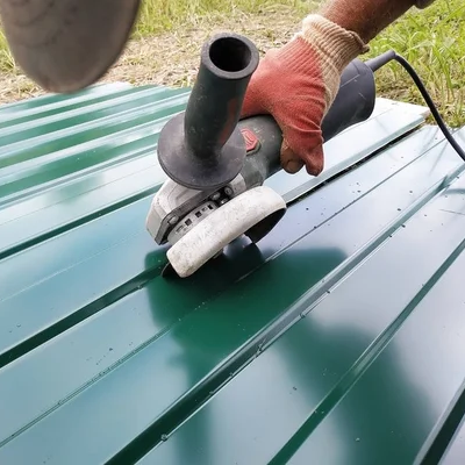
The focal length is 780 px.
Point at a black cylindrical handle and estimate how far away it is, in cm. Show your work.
Position in the image: (219, 94)
Edge pixels: (200, 158), (236, 35)
Span in pixels = sqrt((236 - 200)^2 + (158 - 35)^2) = 128 px
True span ≈ 10.0 cm
Depth = focal length * true span / span in pixels = 780 * 10.0 / 128 = 60.9 cm
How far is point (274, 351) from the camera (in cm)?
61.9
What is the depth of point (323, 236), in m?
0.753
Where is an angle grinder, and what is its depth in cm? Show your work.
Position in the image: (233, 155)
Edge pixels: (165, 271), (356, 59)
Span in pixels = sqrt((356 - 165)^2 + (271 - 59)^2) = 285 px
True span ≈ 24.1 cm
Depth = focal length * true span / span in pixels = 780 * 24.1 / 285 = 66.0 cm
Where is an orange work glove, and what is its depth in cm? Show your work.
Position in the image: (302, 88)
Edge pixels: (283, 167), (323, 18)
Span in pixels = sqrt((323 - 283)^2 + (167 - 18)^2) = 154 px
True span ≈ 13.6 cm
Depth = focal length * true span / span in pixels = 780 * 13.6 / 154 = 68.9 cm
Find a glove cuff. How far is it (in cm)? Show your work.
Position in the image: (331, 50)
Edge pixels: (321, 15), (329, 107)
Span in pixels = sqrt((329 - 321)^2 + (107 - 15)^2) = 92 px
True span ≈ 8.0 cm
Depth = focal length * true span / span in pixels = 780 * 8.0 / 92 = 67.8 cm
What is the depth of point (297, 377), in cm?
59.5
